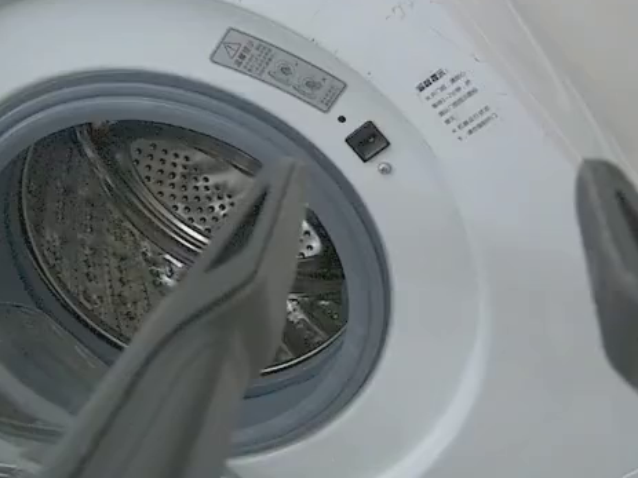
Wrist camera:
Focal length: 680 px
**Of pixel 482,270 and pixel 199,453, which has the smaller depth?**
pixel 199,453

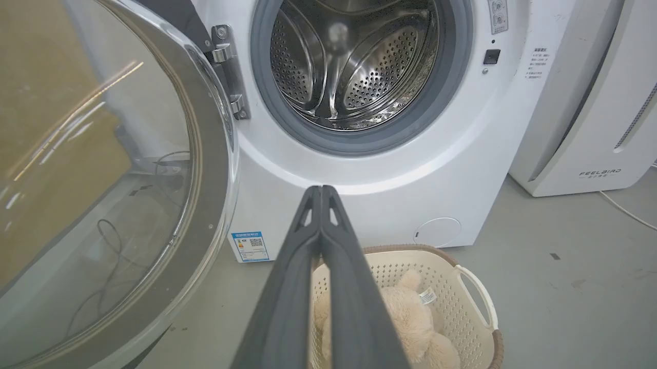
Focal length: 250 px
**Of pixel 555,186 and pixel 426,349, which has the smaller depth?**
pixel 426,349

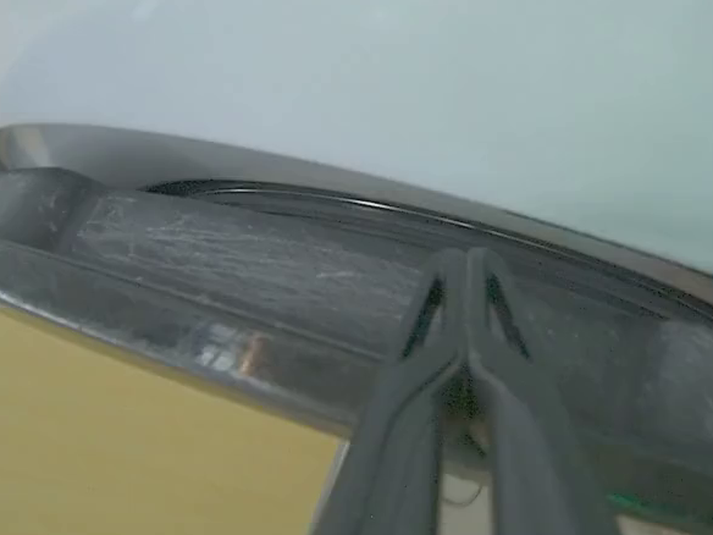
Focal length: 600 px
**Of pixel 294,495 and pixel 620,14, which has the smaller depth?**
pixel 620,14

